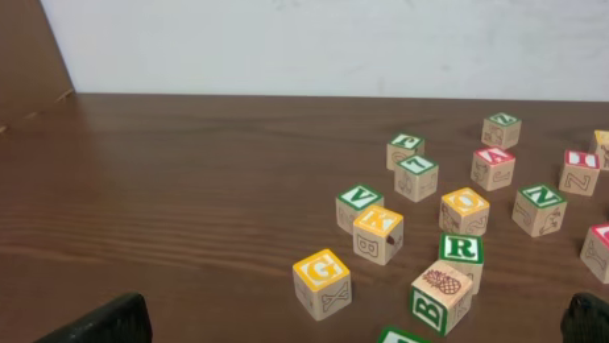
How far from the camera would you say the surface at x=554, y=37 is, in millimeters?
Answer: around 514 mm
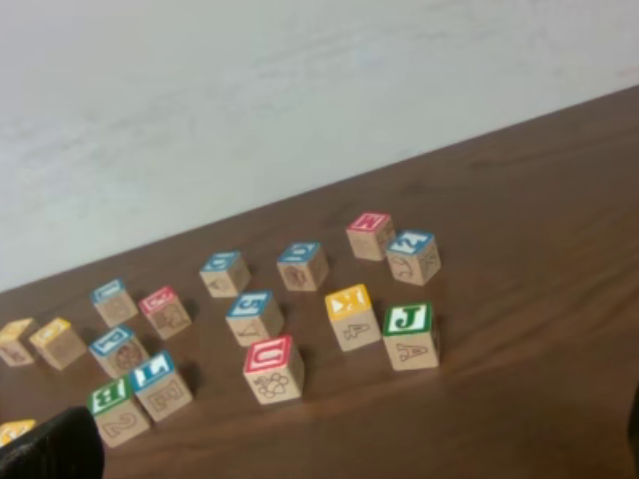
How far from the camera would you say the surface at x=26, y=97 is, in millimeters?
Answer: around 561 mm
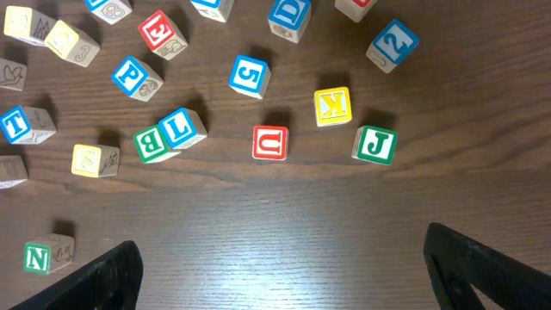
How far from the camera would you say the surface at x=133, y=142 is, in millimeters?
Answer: around 304 mm
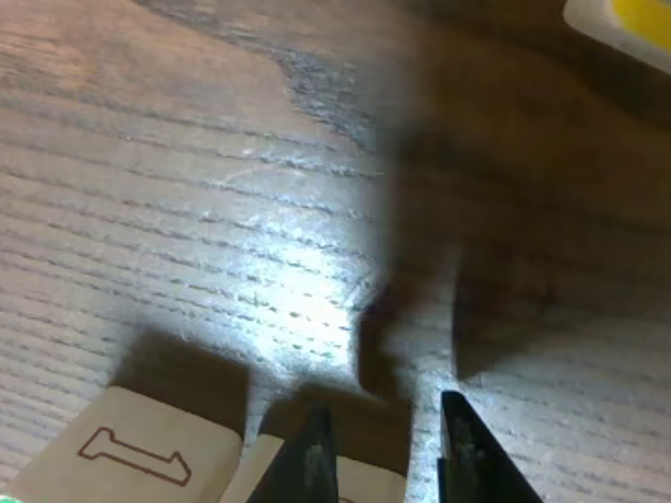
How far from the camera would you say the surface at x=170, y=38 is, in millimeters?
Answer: around 96 mm
